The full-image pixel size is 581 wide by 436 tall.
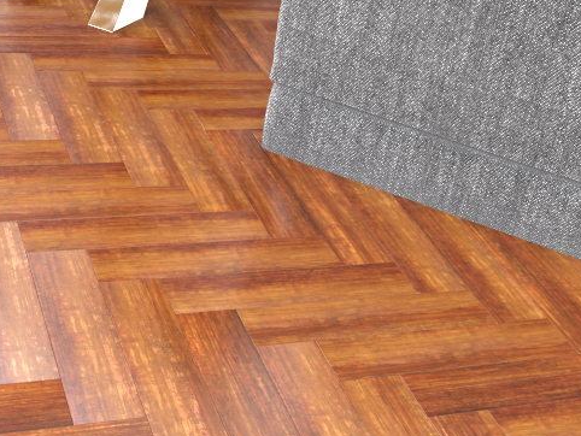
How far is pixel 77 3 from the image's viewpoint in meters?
3.72

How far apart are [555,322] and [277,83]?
0.99m

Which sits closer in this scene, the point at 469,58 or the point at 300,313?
the point at 300,313

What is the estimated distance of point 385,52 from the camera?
2.70 metres

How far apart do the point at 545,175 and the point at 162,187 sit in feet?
3.14

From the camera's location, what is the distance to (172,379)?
2048mm

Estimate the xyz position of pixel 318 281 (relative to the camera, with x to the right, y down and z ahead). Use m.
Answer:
(0.06, 0.14, 2.43)

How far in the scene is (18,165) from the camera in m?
2.68

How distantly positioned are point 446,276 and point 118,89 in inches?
47.1

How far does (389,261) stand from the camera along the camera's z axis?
2.55 m

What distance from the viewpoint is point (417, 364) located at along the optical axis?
2.21m

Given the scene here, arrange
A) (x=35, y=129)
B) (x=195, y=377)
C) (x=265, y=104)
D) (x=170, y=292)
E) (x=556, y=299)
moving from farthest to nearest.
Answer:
(x=265, y=104) > (x=35, y=129) > (x=556, y=299) > (x=170, y=292) > (x=195, y=377)

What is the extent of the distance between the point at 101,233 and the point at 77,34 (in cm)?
121

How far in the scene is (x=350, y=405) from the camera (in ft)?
6.77

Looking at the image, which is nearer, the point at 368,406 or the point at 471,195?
the point at 368,406

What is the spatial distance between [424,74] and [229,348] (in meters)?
0.93

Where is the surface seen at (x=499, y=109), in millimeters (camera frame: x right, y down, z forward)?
(511, -265, 2633)

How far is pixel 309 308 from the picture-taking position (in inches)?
91.7

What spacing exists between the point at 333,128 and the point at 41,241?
2.82ft

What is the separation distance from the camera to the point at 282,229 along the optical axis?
2607 millimetres

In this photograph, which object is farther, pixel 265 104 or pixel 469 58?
pixel 265 104

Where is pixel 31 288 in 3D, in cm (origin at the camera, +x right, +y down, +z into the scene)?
(-54, 15, 224)

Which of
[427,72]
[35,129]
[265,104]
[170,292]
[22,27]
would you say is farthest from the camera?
[22,27]
